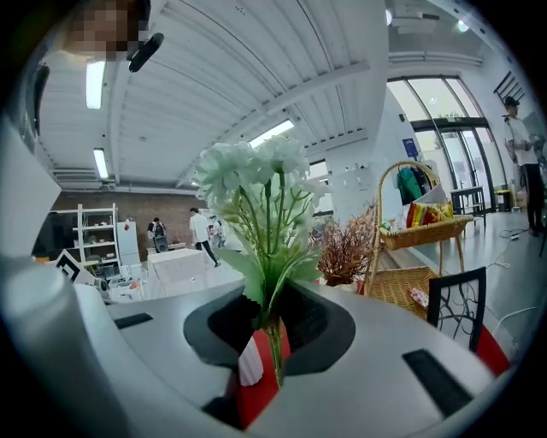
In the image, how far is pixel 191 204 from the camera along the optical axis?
170.45 inches

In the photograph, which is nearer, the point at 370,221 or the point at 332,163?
the point at 370,221

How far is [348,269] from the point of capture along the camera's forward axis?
0.260 m

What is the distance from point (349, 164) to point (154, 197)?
5.744 m

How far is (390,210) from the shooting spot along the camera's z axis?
81.84 inches

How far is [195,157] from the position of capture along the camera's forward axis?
2799mm

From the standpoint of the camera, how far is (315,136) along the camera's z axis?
2.748 metres

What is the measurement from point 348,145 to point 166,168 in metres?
4.871

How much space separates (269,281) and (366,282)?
319 millimetres

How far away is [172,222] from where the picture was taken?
12.071 feet

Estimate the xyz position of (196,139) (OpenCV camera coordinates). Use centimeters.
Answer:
(-158.5, -158.8, 216.2)

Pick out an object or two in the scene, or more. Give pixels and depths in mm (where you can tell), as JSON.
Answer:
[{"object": "dried reddish-brown bouquet", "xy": [347, 248], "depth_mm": 256}, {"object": "wicker basket", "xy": [426, 230]}]

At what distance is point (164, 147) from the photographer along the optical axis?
2.068 metres

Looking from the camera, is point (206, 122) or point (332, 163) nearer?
point (206, 122)

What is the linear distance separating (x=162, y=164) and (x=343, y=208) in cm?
451.3

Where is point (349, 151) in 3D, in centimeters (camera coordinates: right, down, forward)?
(182.8, -158.1, 268.2)

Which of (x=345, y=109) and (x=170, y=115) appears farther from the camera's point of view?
(x=345, y=109)

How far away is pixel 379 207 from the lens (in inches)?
8.34
